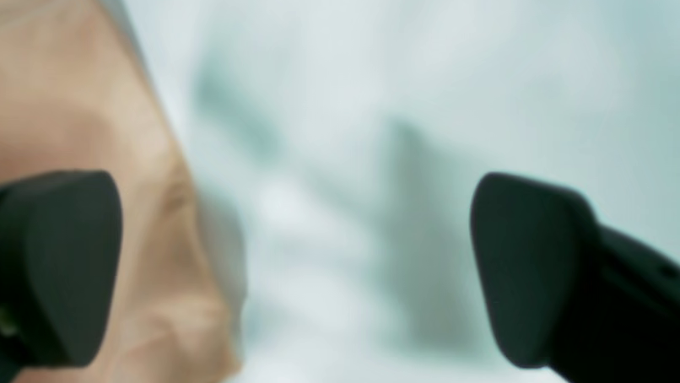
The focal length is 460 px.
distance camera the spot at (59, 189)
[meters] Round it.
Around 0.07 m.
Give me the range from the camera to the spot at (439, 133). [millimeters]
I'd say 172 mm.
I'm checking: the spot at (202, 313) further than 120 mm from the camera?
yes
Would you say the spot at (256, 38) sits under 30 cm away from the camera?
yes
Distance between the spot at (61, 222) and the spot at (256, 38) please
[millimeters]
Estimated: 125 mm.
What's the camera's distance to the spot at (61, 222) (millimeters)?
Looks like 70 mm.
